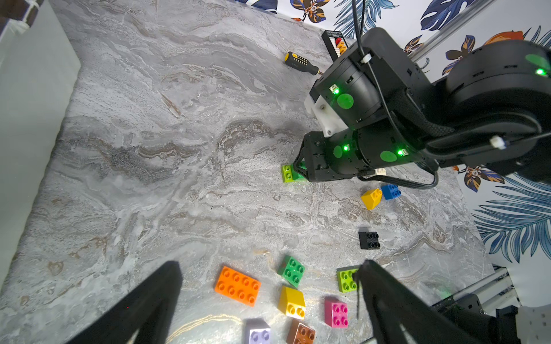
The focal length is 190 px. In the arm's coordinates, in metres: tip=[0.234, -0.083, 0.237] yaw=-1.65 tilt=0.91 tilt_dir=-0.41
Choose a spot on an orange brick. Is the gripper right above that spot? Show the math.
Orange brick: at (236, 286)
Where the gripper would land: (213, 253)
Error right in the picture: about 0.036 m
Error up in the picture: about -0.042 m
Picture right, in the arm's axes = (cos(yaw), sin(yaw)) = (cos(-1.65), sin(-1.65)) = (-0.079, -0.997)
Picture up, in the arm's axes = (-sin(yaw), cos(yaw)) = (0.997, -0.079)
Move = error right * picture right + error up * picture up = 0.036 * (-0.079, -0.997) + (-0.042) * (0.997, -0.079) = (-0.045, -0.033) m
Goal = tip + move = (0.234, -0.083) + (-0.045, -0.033) = (0.189, -0.116) m
Distance to move = sqrt((-0.045)^2 + (-0.033)^2) = 0.056 m
Lined up (within 0.02 m)? 0.056 >= 0.02, so no
